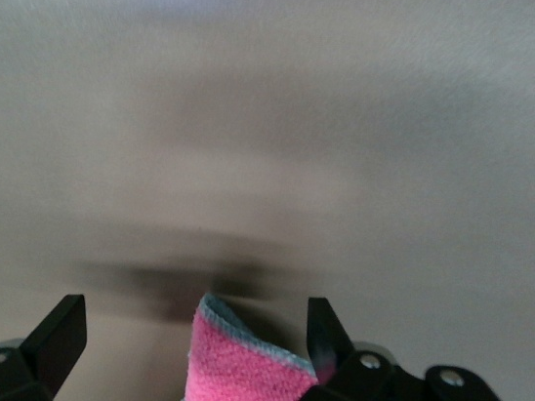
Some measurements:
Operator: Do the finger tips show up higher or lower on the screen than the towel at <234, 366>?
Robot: Higher
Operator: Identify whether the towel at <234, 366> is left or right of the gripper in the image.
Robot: Right
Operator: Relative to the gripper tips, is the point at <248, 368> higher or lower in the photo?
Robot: Lower
